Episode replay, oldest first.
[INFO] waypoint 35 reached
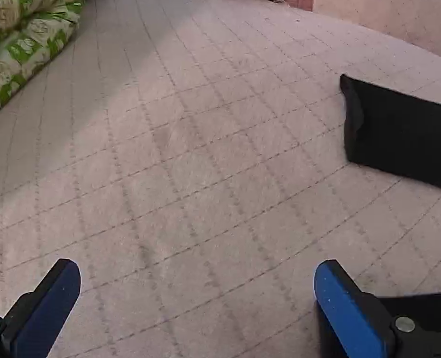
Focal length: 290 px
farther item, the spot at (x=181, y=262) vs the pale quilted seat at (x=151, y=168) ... The pale quilted seat at (x=151, y=168).
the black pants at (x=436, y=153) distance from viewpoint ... 21.0 cm.
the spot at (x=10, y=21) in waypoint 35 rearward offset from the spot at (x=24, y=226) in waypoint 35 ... 5.9 cm.
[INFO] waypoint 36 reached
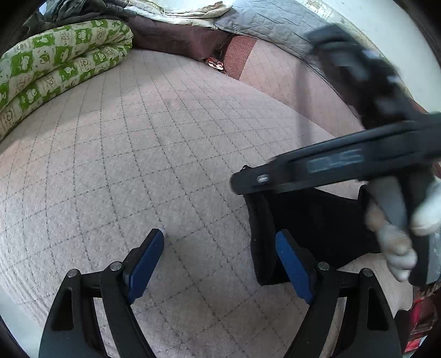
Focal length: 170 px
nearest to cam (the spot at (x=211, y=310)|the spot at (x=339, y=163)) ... The spot at (x=339, y=163).
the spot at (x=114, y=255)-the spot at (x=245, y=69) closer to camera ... The spot at (x=114, y=255).
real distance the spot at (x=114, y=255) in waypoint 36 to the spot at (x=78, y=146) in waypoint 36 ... 13.0 cm.
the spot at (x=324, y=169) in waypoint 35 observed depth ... 20.6 cm.
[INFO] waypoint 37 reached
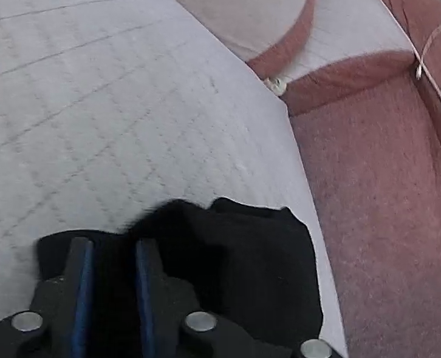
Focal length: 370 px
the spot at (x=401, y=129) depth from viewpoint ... 77.9 cm.
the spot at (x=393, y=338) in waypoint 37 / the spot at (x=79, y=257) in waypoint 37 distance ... 71.5 cm.
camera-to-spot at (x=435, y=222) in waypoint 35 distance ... 17.8 cm.
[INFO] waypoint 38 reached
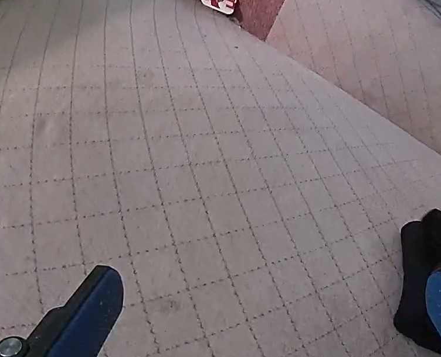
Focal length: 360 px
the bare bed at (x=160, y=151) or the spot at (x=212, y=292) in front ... The spot at (x=212, y=292).
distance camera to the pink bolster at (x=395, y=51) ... 48.3 cm.
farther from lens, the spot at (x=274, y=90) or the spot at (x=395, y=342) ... The spot at (x=274, y=90).
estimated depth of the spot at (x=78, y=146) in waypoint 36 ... 13.6 cm.
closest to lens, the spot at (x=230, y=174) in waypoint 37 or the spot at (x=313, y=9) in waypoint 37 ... The spot at (x=230, y=174) in waypoint 37.
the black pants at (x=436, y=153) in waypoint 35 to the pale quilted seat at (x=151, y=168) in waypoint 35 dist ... 24.7 cm.
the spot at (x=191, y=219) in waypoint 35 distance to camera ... 18.2 cm.
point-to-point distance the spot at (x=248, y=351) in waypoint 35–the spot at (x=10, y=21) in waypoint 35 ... 38.5 cm.
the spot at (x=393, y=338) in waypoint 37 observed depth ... 62.4 cm.
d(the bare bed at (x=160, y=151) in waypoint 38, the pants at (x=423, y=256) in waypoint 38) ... 25.7 cm.
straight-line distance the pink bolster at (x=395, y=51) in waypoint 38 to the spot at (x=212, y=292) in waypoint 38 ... 45.7 cm.
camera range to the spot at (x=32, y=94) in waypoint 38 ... 29.3 cm.
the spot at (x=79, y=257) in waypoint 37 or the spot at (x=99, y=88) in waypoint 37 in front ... The spot at (x=79, y=257) in waypoint 37.
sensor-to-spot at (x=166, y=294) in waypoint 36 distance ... 9.5 cm.
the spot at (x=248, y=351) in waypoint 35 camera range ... 13.3 cm.
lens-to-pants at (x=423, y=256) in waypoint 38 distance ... 28.6 cm.
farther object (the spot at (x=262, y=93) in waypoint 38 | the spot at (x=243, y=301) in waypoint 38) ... The spot at (x=262, y=93) in waypoint 38.
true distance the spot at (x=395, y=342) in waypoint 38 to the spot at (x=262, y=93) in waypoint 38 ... 31.0 cm.
